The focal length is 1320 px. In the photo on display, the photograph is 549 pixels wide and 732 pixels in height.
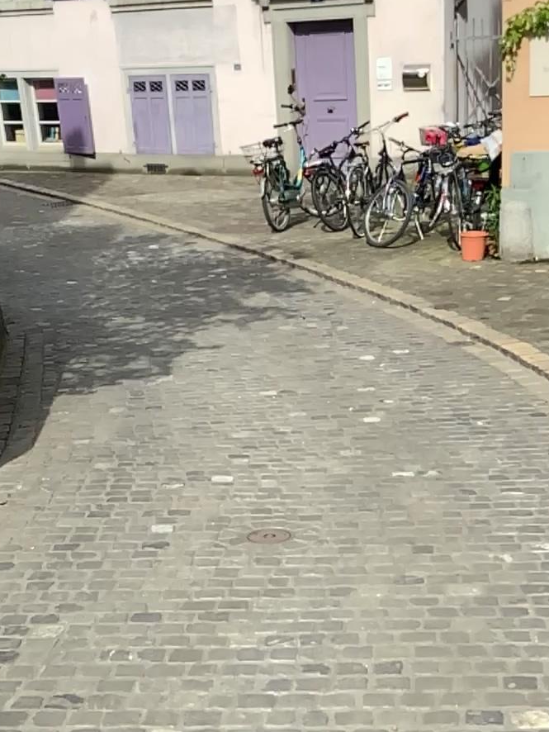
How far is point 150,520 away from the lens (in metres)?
4.90

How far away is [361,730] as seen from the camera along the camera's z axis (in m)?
3.18

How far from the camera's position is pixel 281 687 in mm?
3452

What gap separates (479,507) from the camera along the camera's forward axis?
4.88 m

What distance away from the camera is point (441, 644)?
145 inches

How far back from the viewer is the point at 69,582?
4.31 m

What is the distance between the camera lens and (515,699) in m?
3.29
